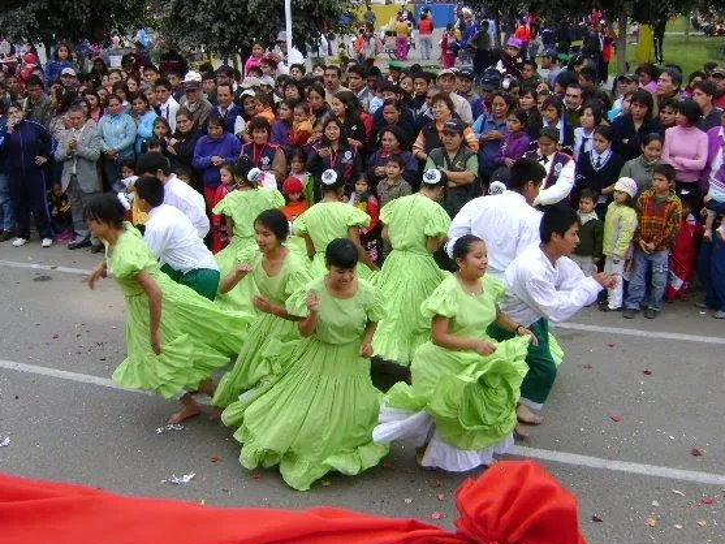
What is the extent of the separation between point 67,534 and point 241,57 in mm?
13844

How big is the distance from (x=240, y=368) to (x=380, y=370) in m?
1.36

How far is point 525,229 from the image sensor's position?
6326 millimetres

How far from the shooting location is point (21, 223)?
11055 millimetres

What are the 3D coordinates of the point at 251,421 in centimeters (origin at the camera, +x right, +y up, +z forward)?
(-69, -93, 554)

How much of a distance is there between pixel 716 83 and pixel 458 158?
3028 mm

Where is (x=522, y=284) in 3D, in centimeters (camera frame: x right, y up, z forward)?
(100, -8, 553)

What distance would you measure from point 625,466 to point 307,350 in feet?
6.83

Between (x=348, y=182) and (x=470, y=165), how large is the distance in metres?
1.26

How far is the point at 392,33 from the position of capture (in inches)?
1221

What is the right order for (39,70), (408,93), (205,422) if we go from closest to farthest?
(205,422)
(408,93)
(39,70)

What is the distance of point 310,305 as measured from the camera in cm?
510

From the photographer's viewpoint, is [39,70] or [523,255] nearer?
[523,255]

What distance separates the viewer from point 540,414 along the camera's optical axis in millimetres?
6174

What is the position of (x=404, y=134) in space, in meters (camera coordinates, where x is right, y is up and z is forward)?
(0.42, 1.39, 8.93)

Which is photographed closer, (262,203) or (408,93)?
(262,203)

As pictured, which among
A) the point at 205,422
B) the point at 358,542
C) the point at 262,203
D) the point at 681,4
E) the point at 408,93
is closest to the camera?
the point at 358,542

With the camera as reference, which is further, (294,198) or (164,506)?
(294,198)

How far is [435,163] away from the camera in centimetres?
839

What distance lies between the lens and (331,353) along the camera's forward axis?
534 cm

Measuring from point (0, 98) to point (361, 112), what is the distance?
4.69 metres

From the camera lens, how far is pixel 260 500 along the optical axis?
5.19m

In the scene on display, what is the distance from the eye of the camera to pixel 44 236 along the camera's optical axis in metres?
11.0
